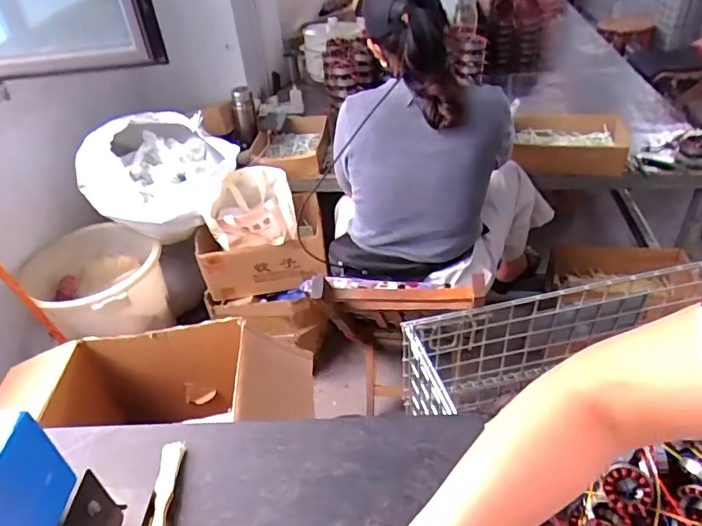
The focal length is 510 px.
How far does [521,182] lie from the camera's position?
1.335 metres

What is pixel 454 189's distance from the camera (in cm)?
108.7

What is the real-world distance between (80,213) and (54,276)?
0.701 feet

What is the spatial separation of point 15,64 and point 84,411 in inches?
36.06

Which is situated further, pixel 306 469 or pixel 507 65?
pixel 507 65

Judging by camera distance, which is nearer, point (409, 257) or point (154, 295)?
point (409, 257)

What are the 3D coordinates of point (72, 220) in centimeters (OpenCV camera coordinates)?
(-85.7, -13.1, 152.7)

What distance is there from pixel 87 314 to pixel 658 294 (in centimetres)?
134.4

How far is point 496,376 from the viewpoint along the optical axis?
1.098m

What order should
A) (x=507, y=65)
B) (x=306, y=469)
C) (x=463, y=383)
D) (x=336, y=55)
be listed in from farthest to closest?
(x=507, y=65) > (x=336, y=55) > (x=463, y=383) > (x=306, y=469)

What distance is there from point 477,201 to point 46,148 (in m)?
1.273

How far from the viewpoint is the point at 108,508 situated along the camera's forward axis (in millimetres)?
454

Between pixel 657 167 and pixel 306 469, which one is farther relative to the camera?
pixel 657 167

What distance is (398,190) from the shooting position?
1084 mm

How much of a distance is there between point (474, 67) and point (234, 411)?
4.123 feet

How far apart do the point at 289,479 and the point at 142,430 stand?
0.198 metres

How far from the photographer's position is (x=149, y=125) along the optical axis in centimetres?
143.4

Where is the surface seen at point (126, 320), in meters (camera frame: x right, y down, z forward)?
(-0.622, 0.161, 1.379)

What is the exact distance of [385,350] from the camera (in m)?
1.628

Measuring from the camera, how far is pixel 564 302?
100.4cm

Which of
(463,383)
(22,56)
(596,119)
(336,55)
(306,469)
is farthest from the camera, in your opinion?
(336,55)

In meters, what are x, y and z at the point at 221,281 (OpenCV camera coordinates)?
(-0.384, 0.054, 1.482)

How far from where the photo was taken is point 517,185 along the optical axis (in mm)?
1329
